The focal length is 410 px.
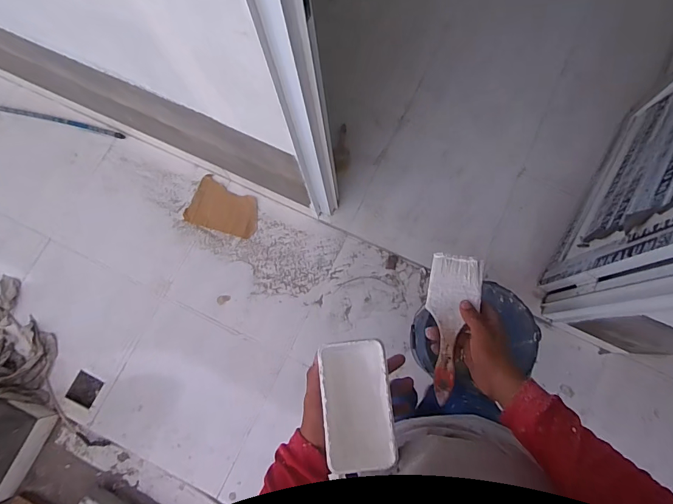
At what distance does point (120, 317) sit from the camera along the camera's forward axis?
1.546 m

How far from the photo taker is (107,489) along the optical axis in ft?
4.701

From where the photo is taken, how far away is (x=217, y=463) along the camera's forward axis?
141.3 cm

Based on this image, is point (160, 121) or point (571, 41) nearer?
point (160, 121)

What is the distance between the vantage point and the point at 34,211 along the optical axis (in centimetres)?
165.6

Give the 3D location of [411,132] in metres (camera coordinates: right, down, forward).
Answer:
(0.289, -0.459, 1.536)

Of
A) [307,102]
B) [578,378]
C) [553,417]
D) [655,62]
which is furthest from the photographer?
[655,62]

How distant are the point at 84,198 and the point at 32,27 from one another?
74.1cm

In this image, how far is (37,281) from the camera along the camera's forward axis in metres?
1.610

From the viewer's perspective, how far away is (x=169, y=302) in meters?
1.531

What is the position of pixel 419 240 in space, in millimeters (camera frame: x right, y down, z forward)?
(308, -44, 1480)

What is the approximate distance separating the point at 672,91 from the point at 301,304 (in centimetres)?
140.6

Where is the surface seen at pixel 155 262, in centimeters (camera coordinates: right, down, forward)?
(-67.8, 4.0, 156.5)

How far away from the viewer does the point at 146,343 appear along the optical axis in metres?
1.515

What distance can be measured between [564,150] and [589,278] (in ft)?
1.985

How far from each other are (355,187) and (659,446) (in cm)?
134.2

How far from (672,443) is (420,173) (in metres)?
1.236

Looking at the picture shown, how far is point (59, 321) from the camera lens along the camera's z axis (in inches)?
61.24

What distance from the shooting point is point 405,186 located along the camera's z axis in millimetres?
1506

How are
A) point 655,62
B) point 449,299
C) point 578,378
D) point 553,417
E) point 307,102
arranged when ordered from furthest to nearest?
1. point 655,62
2. point 578,378
3. point 307,102
4. point 449,299
5. point 553,417

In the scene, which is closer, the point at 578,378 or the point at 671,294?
the point at 671,294

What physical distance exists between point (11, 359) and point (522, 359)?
173.1 centimetres

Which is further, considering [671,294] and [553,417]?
[671,294]
